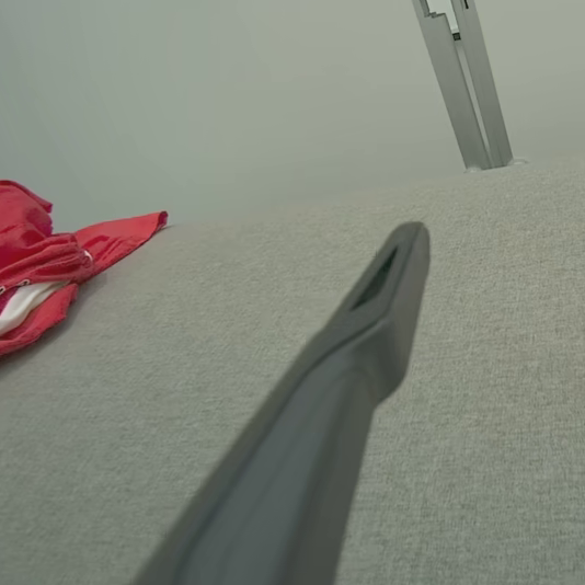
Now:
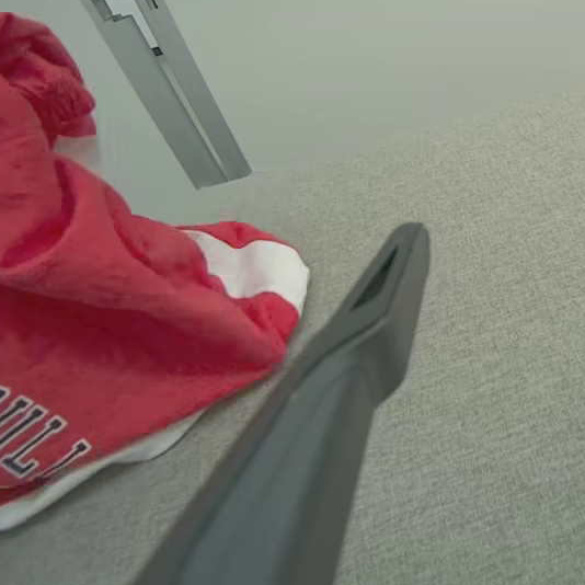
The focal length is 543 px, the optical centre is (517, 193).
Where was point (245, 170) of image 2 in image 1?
[508, 158]
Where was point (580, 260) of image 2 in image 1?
out of view
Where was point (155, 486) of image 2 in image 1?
[552, 406]
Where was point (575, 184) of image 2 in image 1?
out of view
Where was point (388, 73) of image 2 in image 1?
out of view
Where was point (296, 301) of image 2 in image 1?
out of view
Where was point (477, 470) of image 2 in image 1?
out of view
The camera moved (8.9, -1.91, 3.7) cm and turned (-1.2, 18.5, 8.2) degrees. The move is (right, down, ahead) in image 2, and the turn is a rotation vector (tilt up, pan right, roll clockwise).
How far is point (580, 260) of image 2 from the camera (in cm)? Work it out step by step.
Same point in image 1: out of view, so can't triangulate
Estimated depth ≈ 26.7 cm
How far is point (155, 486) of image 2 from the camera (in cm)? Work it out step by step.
Same point in image 1: (552, 406)
Lens distortion: too large to triangulate
Estimated depth ≈ 20.2 cm
